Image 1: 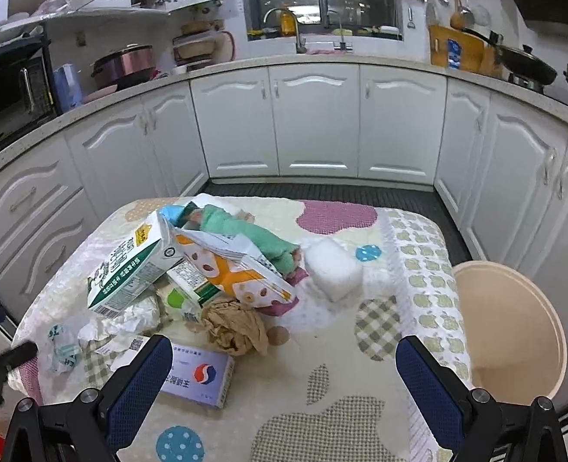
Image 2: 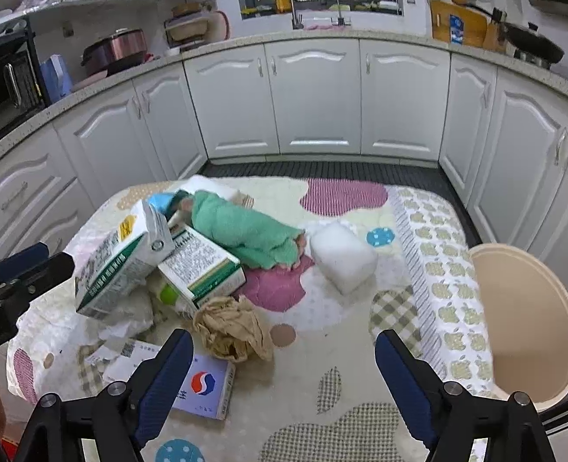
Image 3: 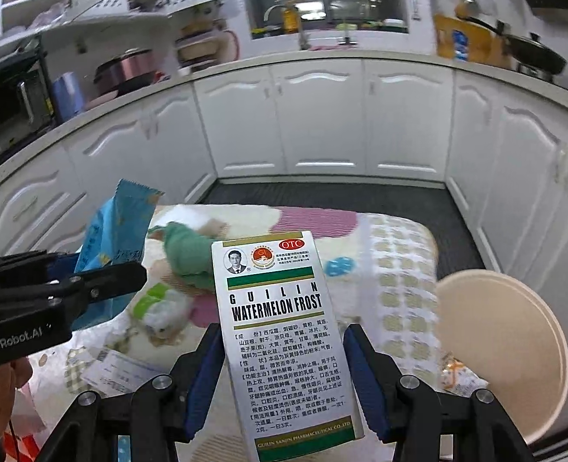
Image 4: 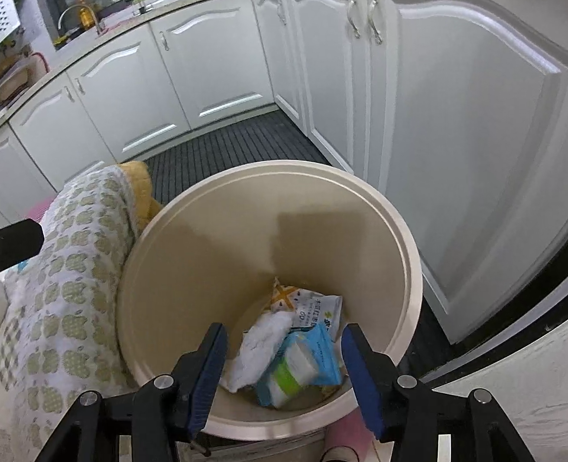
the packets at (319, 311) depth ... 394 millimeters
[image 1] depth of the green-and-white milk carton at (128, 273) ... 217 millimeters
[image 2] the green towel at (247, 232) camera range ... 245 millimeters
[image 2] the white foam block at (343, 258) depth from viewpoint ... 215 millimeters
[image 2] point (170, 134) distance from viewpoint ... 1185 millimeters
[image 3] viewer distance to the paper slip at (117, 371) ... 185 millimeters
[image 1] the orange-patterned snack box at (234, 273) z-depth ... 170 millimeters
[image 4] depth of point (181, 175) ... 1120 millimeters
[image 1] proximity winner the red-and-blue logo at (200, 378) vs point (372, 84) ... the red-and-blue logo at (200, 378)
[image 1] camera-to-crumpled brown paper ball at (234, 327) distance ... 184 millimeters
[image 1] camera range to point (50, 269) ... 567 millimeters
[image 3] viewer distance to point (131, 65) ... 939 millimeters
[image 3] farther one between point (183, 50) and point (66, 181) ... point (183, 50)
